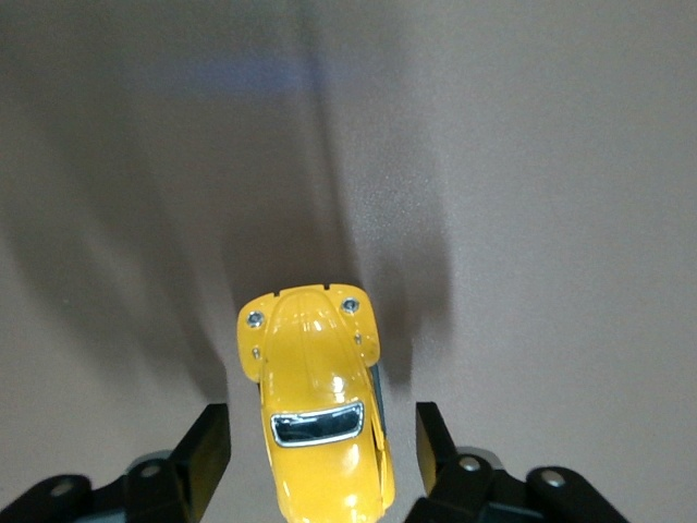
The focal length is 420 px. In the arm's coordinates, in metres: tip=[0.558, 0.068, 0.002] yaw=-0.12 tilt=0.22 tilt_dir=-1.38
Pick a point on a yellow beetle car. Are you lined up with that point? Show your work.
Yellow beetle car: pixel (318, 418)
Spot straight below the gripper: (323, 416)
Offset right in the image ≈ -0.002 m
Offset up in the image ≈ 0.016 m
Image right, in the arm's axes = (cos(yaw), sin(yaw)) = (cos(-0.12), sin(-0.12)) = (0.993, -0.120)
Image up, in the arm's axes = (-sin(yaw), cos(yaw)) = (0.120, 0.993)
Move = offset right · image right + offset up · image up = -0.002 · (0.993, -0.120) + 0.016 · (0.120, 0.993) = (0.000, 0.016) m
New position = tip + move = (0.558, 0.068) + (0.000, 0.016) = (0.558, 0.084) m
Distance to move = √(0.000² + 0.016²) = 0.016 m
Lined up (within 0.02 m)? 0.016 < 0.02, so yes
